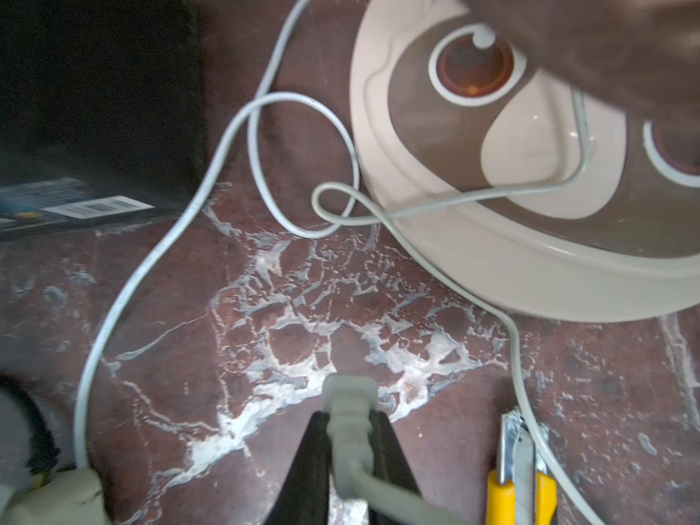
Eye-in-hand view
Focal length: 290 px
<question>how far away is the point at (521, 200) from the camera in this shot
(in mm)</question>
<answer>131 millimeters</answer>
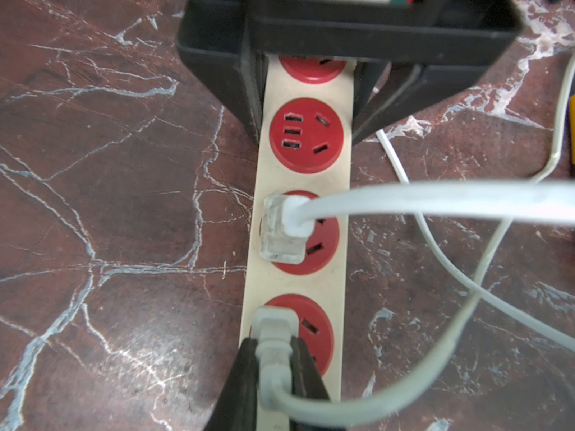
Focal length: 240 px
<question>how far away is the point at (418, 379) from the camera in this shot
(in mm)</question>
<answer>144 millimeters</answer>
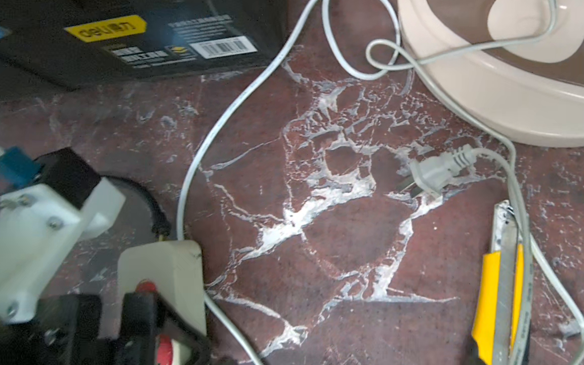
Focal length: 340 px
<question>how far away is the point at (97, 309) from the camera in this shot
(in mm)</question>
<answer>182 millimeters</answer>
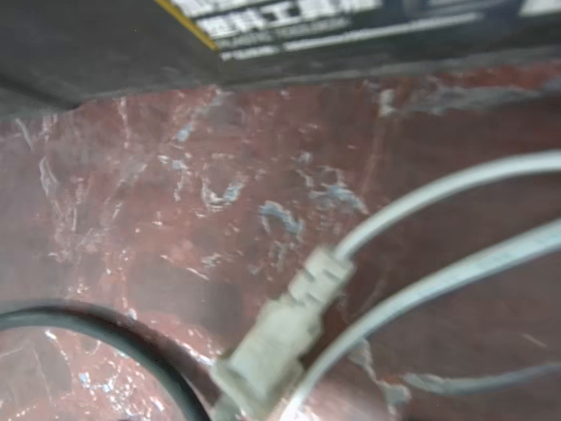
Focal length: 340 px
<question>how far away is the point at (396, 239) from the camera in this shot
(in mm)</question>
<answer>99 millimeters</answer>
